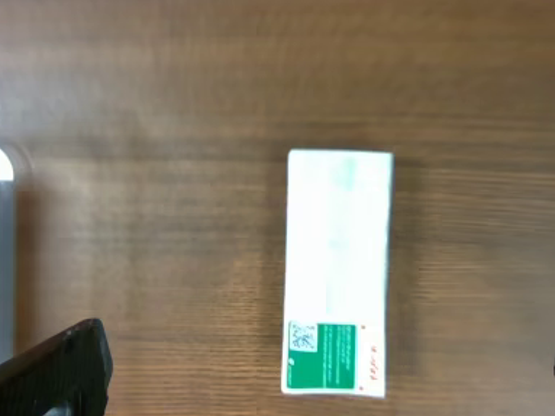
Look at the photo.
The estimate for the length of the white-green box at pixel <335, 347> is 0.12 m.
